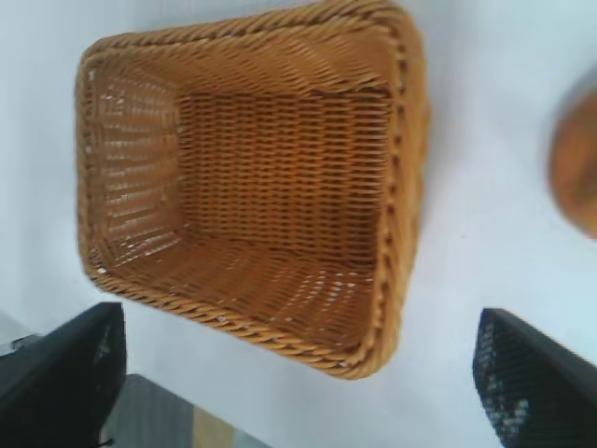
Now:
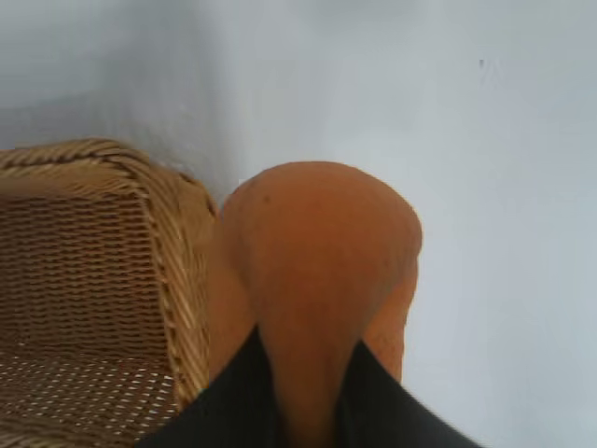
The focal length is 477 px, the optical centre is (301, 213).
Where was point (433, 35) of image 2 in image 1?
out of view
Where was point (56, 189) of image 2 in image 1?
[267, 80]
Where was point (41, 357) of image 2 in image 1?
[218, 247]
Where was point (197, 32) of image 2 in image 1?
out of view
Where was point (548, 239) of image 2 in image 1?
out of view
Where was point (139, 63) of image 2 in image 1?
out of view
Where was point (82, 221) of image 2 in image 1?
[279, 121]
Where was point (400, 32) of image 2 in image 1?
out of view
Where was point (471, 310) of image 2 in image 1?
out of view
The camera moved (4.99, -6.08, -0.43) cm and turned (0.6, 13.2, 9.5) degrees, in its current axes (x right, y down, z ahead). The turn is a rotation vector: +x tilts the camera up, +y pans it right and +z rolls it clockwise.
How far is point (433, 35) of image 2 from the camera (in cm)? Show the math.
Same point in image 1: out of view, so can't triangulate
Depth ≈ 25.8 cm
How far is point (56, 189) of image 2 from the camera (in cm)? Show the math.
Same point in image 1: (267, 80)
Lens distortion: small
With the camera's turn undone = (267, 80) rotated by (-0.6, -13.2, -9.5) degrees = (131, 96)
Shift in y = 96 - 189 = -93 px
Pixels from centre = 96 - 213 = -117 px
Depth = (focal length · move down - pixels from centre · move ahead) / shift = (477 · (-6.08) - (-117) · (-0.43)) / (-93) = (-2900.16 - 50.31) / (-93) = -2950.47 / (-93) = 31.7 cm
